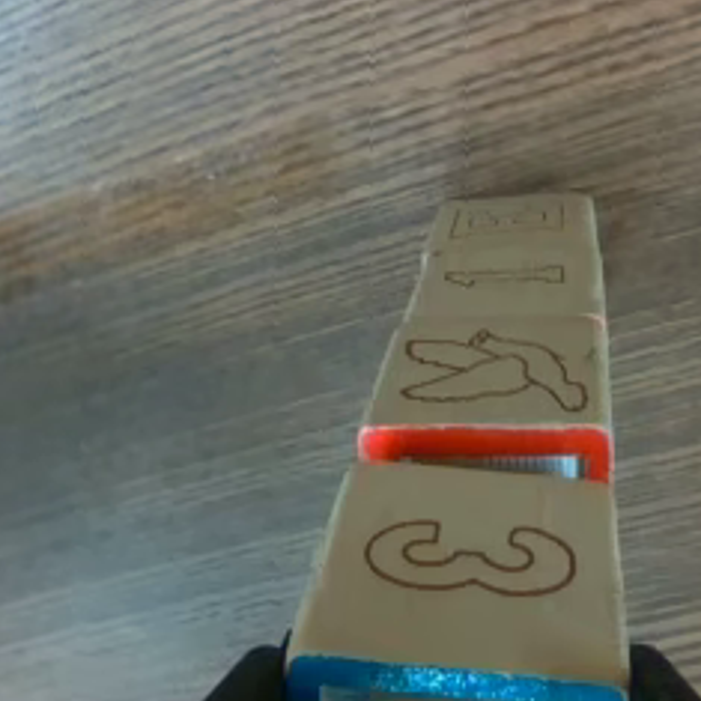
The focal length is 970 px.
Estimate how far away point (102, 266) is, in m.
0.209
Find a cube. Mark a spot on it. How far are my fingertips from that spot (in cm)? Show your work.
Where the fingertips would meet: at (454, 693), depth ~ 9.5 cm
Cube: at (454, 651), depth ~ 8.4 cm
Forward = object depth - fingertip depth = 8.4 - 9.5 = -1.1 cm
Right of the fingertips ~ 0.0 cm
Down from the fingertips ~ -0.8 cm
Distance = sqrt(forward**2 + right**2 + down**2) = sqrt((-1.1)**2 + 0.0**2 + (-0.8)**2) = 1.4 cm
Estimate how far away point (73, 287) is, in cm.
21.2
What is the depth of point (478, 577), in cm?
9.2
